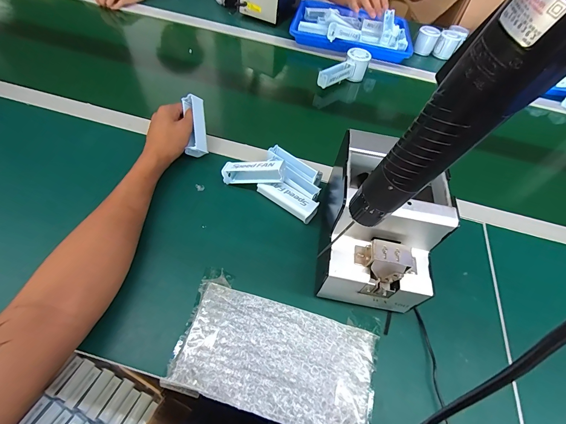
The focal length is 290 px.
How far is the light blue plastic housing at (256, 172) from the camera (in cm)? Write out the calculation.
Edge pixels: (221, 173), (284, 171)
True span: about 10.2 cm
Apparent span = sqrt((284 - 221)^2 + (173 - 171)^2) = 63 px
Depth = focal length * true span / apparent span = 290 * 10.2 / 63 = 47.0 cm
